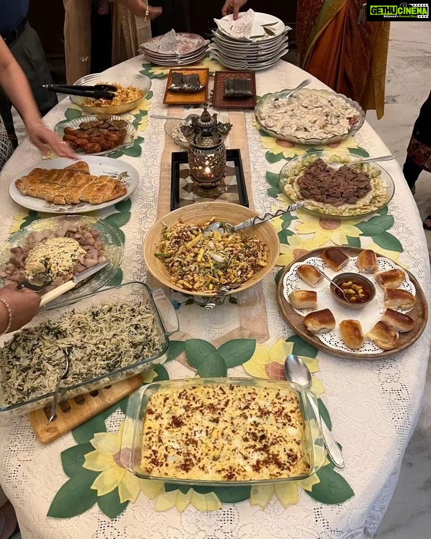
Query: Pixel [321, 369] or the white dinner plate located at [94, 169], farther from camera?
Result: The white dinner plate located at [94, 169], it's more distant.
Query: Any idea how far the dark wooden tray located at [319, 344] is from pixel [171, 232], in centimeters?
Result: I'd say 43.2 centimeters.
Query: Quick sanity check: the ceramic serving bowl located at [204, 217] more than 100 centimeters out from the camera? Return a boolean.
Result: True
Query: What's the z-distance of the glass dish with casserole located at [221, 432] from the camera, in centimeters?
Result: Roughly 113.6 centimeters.
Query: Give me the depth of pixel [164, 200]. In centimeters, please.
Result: About 169.8 centimeters.
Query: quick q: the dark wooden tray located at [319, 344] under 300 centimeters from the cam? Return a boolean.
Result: True
